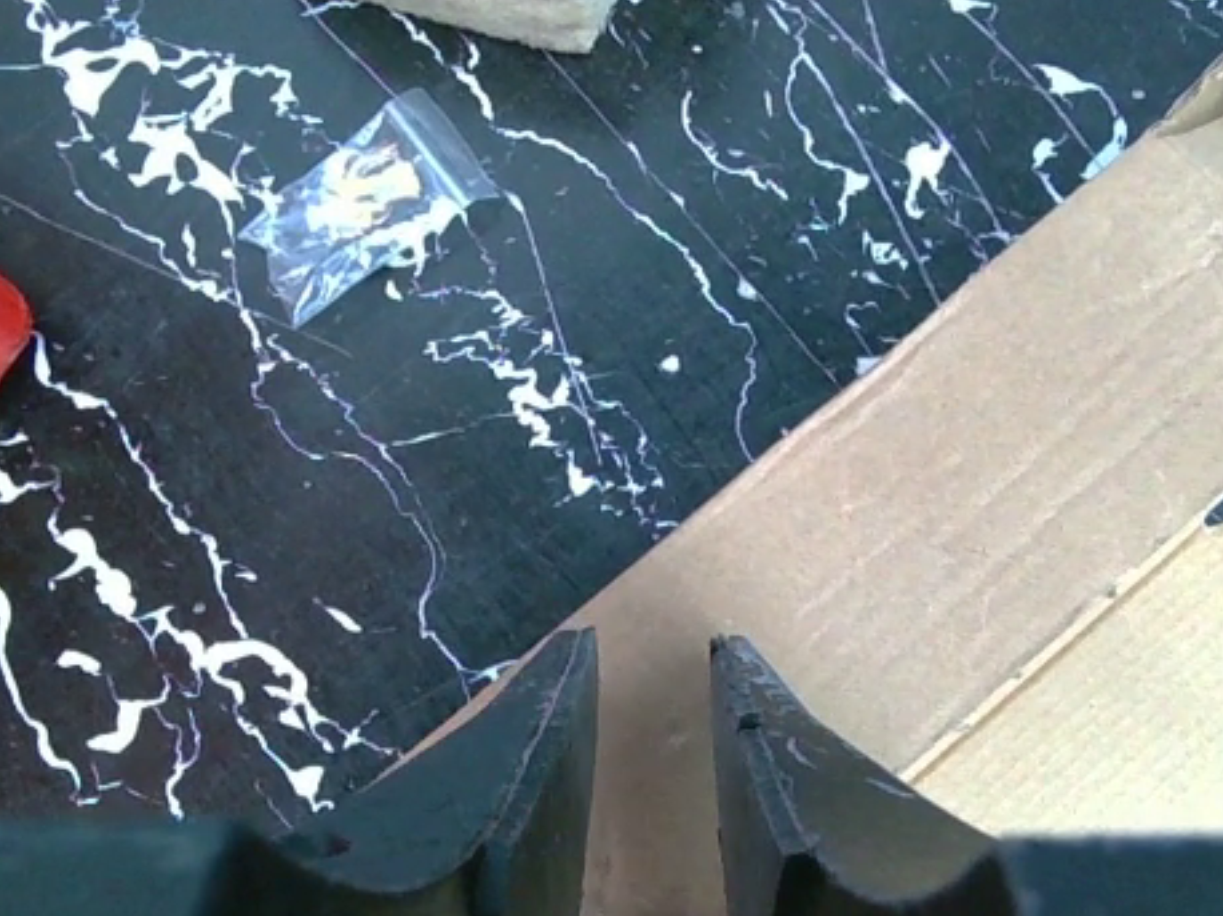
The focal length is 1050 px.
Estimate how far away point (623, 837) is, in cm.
14.8
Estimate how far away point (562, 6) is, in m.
0.259
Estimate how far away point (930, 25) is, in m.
0.270
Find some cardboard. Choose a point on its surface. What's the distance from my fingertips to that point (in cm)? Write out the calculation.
Where the fingertips would meet: at (650, 660), depth ≈ 14.9 cm
Cardboard: at (959, 514), depth ≈ 15.5 cm
Forward = object depth - fingertip depth = 15.5 - 14.9 = 0.6 cm
Right of the fingertips ≈ 4.6 cm
Down from the fingertips ≈ -2.1 cm
Distance = √(forward² + right² + down²) = √(0.6² + 4.6² + (-2.1)²) = 5.1 cm
